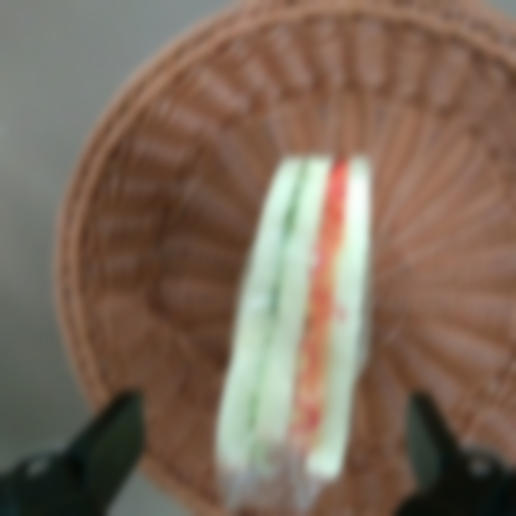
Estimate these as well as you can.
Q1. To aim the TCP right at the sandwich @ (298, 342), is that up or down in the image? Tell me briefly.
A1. Pointing the TCP at the sandwich @ (298, 342) means moving it in the image up.

